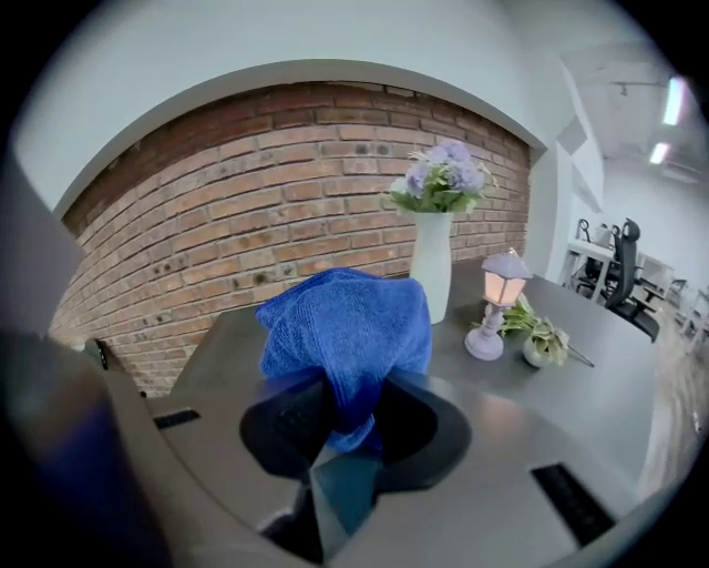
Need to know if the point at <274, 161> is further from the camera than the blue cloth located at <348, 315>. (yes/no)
Yes.
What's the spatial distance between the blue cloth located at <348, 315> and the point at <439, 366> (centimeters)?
approx 25.2 centimeters
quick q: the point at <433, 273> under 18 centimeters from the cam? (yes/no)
No.
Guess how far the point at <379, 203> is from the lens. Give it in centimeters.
I'd estimate 53.0 centimeters.
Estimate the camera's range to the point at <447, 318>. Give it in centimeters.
Depth: 36.8 centimeters.
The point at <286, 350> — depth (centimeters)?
It's roughly 9.8 centimeters from the lens.
